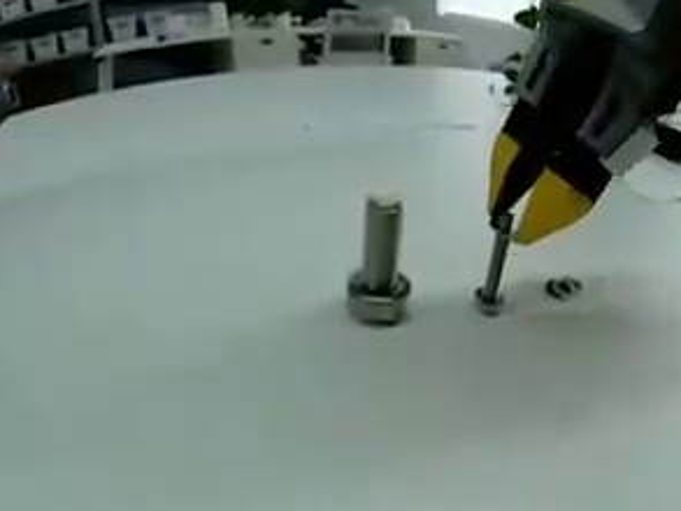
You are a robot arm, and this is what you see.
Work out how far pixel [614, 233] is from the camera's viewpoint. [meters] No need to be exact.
It's 0.42 m away.

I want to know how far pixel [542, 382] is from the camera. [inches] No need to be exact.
It's about 9 in away.

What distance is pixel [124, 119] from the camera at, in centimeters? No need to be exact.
It's about 72 cm away.

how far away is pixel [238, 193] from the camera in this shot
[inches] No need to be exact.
The camera is 17 in from pixel [238, 193].

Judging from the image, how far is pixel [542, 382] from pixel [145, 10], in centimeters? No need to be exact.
I get 552 cm.

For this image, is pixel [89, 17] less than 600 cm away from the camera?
yes

